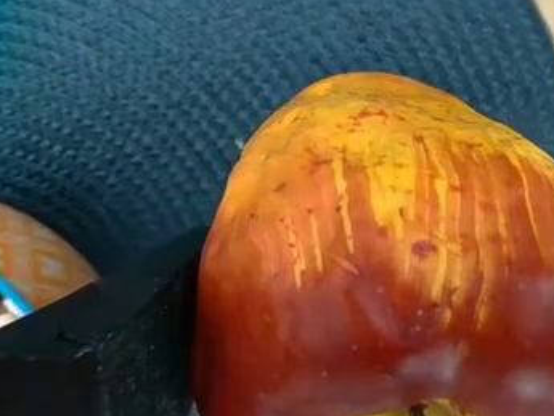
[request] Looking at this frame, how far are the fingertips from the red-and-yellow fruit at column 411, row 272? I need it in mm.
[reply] Approximately 43 mm.
